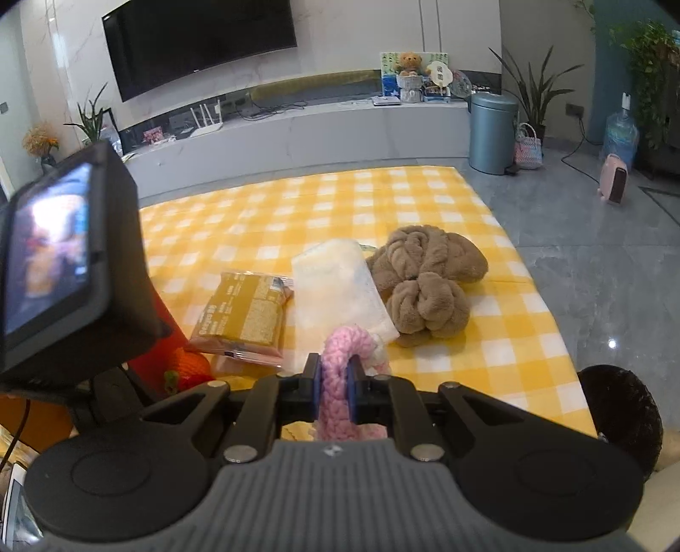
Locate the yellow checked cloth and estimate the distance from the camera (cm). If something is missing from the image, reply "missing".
(340, 204), 46 centimeters

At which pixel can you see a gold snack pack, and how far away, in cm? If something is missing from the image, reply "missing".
(246, 314), 27 centimeters

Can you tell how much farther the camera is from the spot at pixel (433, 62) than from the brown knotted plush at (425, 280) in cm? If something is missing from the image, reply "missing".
113

